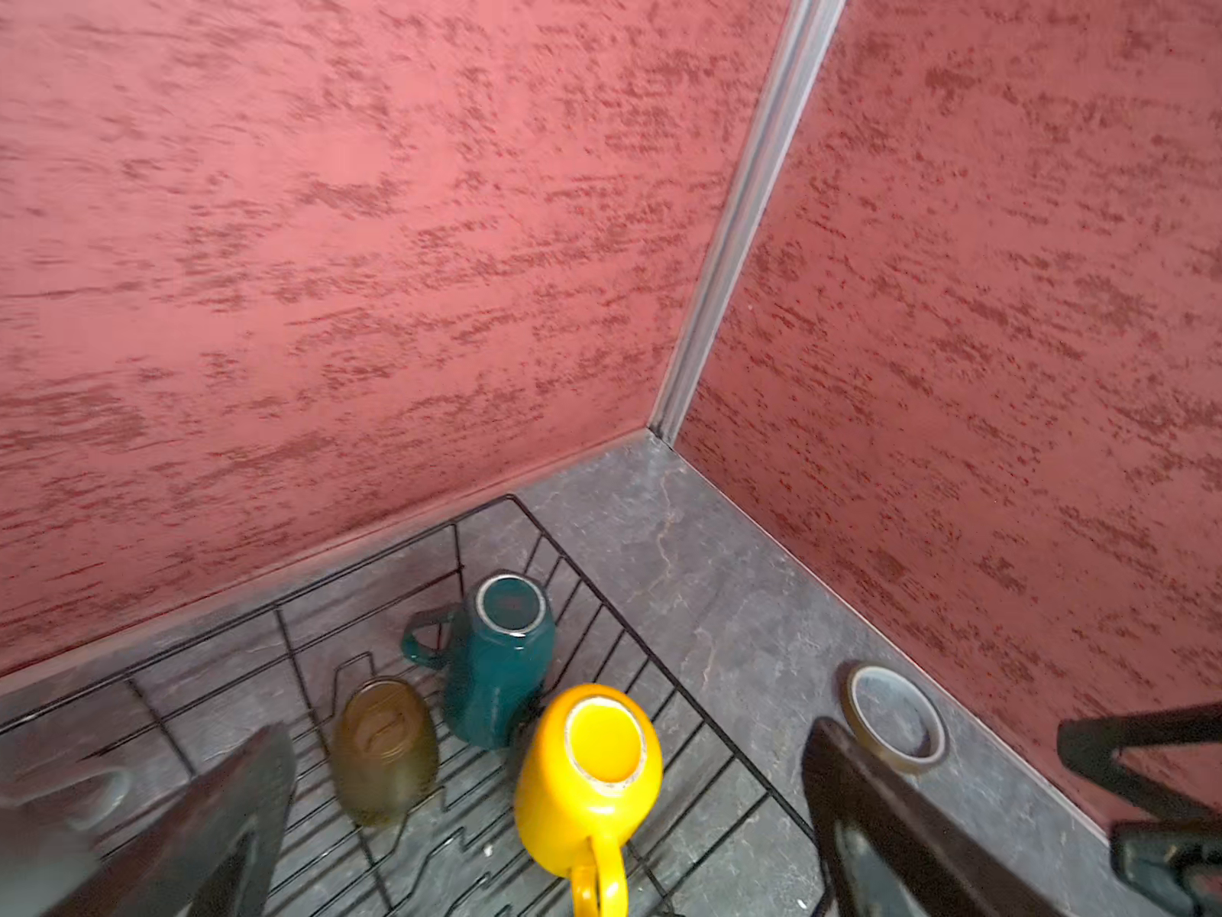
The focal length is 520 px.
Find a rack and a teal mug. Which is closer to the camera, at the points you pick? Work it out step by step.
Rack: pixel (722, 851), depth ≈ 39.3 cm
Teal mug: pixel (493, 657), depth ≈ 33.3 cm
Compare the depths: 33.3 < 39.3
Closer to the camera: teal mug
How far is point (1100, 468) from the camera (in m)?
0.44
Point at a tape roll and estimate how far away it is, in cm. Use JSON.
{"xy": [865, 673], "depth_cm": 51.4}
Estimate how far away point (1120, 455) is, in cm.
42.6
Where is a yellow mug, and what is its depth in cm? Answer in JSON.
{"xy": [589, 778], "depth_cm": 29.5}
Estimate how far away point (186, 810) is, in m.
0.07
